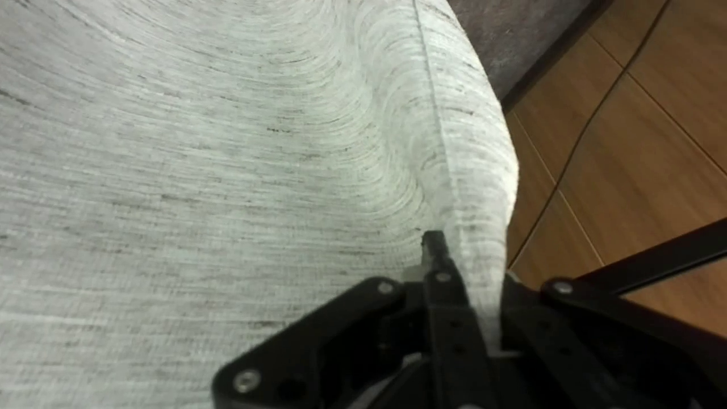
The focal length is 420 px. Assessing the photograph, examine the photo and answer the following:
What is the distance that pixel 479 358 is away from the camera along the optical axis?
86mm

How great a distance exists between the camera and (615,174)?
3.943ft

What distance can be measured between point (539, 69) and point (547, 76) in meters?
0.057

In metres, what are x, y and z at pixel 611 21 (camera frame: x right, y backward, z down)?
(0.804, -1.360, -0.603)

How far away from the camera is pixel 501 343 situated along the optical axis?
4.21 inches

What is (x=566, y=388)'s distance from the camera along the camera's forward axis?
0.250ft

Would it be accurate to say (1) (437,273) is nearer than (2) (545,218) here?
Yes

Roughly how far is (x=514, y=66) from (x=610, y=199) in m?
0.668

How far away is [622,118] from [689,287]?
0.507 m

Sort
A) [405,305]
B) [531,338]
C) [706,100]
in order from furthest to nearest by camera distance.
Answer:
[706,100]
[405,305]
[531,338]

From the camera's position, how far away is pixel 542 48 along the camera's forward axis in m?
1.555

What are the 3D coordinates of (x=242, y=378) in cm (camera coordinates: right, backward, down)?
(-2.6, -8.7, 3.6)

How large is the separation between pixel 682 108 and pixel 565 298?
1.271 metres

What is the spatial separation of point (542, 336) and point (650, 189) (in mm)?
1243

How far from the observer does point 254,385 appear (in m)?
0.085

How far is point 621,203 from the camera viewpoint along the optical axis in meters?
1.167

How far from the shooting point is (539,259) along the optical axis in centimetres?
135.8

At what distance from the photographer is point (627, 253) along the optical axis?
44.06 inches

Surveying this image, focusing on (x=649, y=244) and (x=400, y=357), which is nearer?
(x=400, y=357)

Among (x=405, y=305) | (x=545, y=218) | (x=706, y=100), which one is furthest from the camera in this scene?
(x=545, y=218)

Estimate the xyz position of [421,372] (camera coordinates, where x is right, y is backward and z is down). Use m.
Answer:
(0.012, -0.090, 0.036)

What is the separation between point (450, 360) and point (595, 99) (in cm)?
148.6

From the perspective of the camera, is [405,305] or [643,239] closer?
[405,305]
